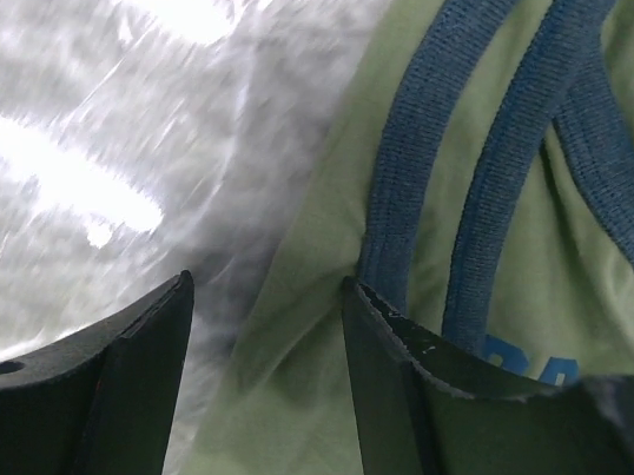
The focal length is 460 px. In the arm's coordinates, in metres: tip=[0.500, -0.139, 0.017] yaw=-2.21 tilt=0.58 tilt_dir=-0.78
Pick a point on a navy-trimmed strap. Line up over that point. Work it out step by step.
Navy-trimmed strap: at (565, 41)
Where the gripper would land: (266, 283)
Error right in the picture ≈ 0.082 m
Error up in the picture ≈ 0.074 m
Picture right, in the arm's axes = (cos(yaw), sin(yaw)) = (cos(-2.21), sin(-2.21)) = (-0.597, -0.803)
Picture up, in the arm's axes = (-sin(yaw), cos(yaw)) = (0.803, -0.597)
Move = error right · picture right + error up · picture up = 0.082 · (-0.597, -0.803) + 0.074 · (0.803, -0.597) = (0.010, -0.110) m
Target = tip + move = (0.500, -0.139) + (0.010, -0.110) = (0.510, -0.249) m
Distance to move = √(0.010² + (-0.110)²) = 0.110 m
Lined up before moving (within 0.02 m)? 0.110 ≥ 0.02, so no
